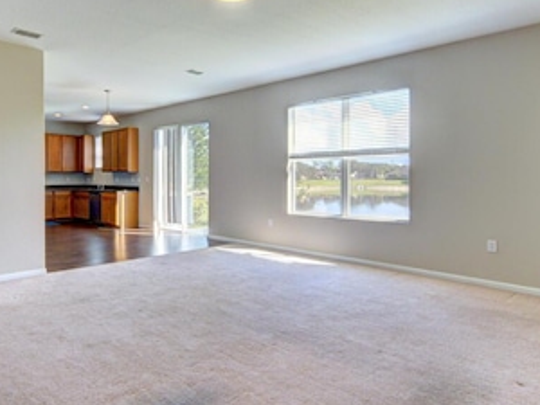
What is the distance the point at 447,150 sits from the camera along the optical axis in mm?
5094

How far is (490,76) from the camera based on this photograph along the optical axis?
4775mm

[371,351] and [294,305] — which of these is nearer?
[371,351]

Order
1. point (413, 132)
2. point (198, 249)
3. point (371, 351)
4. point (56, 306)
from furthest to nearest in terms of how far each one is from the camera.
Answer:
point (198, 249), point (413, 132), point (56, 306), point (371, 351)

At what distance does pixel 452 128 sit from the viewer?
5037 mm

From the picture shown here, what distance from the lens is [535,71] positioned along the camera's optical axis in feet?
14.8

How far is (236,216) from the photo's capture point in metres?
7.30

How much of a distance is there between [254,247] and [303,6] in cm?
398

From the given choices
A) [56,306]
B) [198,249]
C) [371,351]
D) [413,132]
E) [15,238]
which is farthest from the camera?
[198,249]

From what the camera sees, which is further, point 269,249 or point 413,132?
point 269,249

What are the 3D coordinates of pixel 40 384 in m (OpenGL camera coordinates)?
(-1.26, -0.98, -2.35)

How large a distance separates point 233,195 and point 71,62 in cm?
332

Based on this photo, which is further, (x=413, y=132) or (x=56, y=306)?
(x=413, y=132)

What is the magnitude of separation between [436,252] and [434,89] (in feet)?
5.78

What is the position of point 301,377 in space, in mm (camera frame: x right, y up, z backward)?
(140, -956, -2665)

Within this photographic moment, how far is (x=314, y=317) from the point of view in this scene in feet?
12.2

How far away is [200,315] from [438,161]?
3.10 meters

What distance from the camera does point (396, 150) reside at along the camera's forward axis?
5.50 m

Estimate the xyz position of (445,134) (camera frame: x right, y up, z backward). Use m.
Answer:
(1.79, 0.76, -5.09)

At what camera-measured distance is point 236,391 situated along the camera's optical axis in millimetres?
2443

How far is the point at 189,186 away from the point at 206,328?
5.66 metres

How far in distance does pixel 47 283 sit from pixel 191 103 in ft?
15.0

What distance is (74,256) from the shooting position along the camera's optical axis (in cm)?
587
